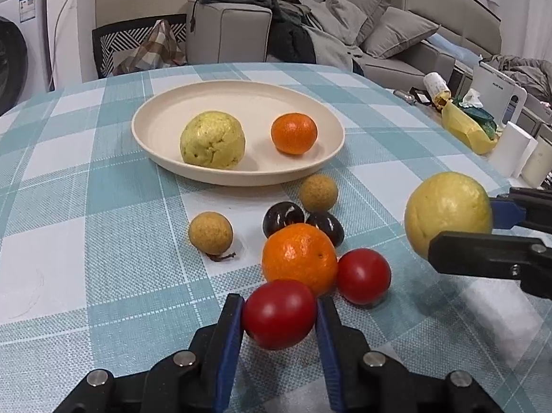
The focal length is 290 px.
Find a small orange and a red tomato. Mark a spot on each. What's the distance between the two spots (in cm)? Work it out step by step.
Small orange: pixel (293, 132), depth ≈ 23.4 cm
Red tomato: pixel (278, 320), depth ≈ 10.5 cm
Difference in the image plane ≈ 11.4 cm
Depth difference = 23.4 - 10.5 = 12.9 cm
Straight-line distance = √(difference in the image plane² + depth difference²) = √(11.4² + 12.9²) = 17.2 cm
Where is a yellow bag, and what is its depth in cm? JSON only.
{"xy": [469, 130], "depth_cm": 55.5}
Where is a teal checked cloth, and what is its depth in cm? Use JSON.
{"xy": [50, 196], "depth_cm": 18.2}
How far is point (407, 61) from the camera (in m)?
1.393
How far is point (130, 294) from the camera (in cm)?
14.3
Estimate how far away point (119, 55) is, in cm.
119.1
